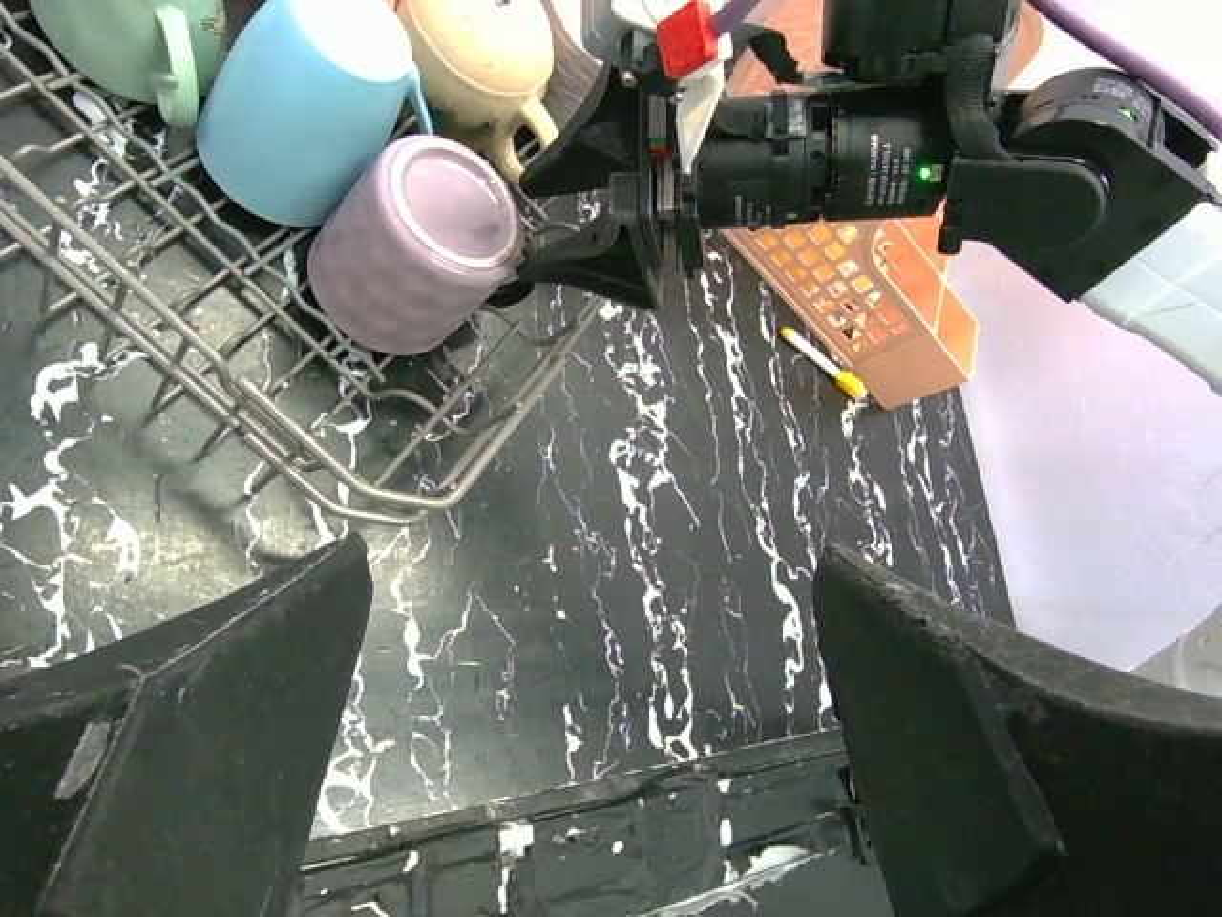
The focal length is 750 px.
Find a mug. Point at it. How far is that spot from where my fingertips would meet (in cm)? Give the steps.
Where the fingertips would meet: at (588, 559), depth ≈ 14.9 cm
Mug: at (422, 243), depth ≈ 34.5 cm
Forward = object depth - fingertip depth = 34.5 - 14.9 = 19.6 cm
Right of the fingertips ≈ -7.9 cm
Down from the fingertips ≈ -12.1 cm
Straight-line distance = √(forward² + right² + down²) = √(19.6² + (-7.9)² + (-12.1)²) = 24.4 cm
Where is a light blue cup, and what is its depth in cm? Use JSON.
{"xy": [316, 77], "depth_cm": 32.6}
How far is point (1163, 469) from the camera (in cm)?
73.5
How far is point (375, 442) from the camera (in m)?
0.41
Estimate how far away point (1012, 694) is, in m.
0.08
